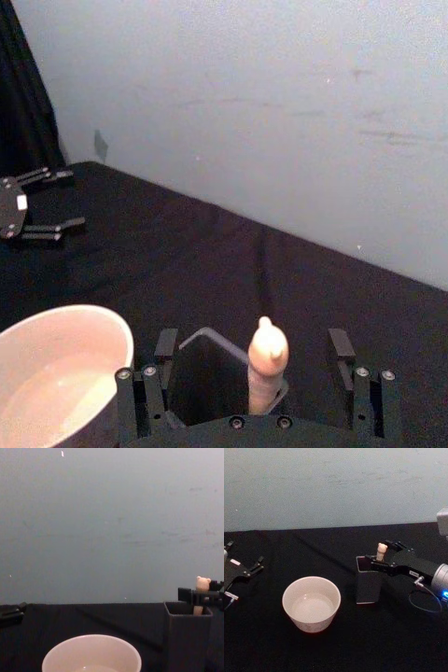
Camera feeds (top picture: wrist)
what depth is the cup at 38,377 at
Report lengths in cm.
32.3 centimetres.
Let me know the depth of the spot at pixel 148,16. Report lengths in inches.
21.3 inches.
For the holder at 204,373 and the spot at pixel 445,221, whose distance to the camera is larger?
The spot at pixel 445,221.
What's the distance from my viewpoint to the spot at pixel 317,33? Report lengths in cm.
37.4 centimetres.
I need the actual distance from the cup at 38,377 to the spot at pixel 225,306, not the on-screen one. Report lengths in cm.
19.0 centimetres.
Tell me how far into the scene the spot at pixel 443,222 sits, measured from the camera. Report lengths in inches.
14.5 inches.
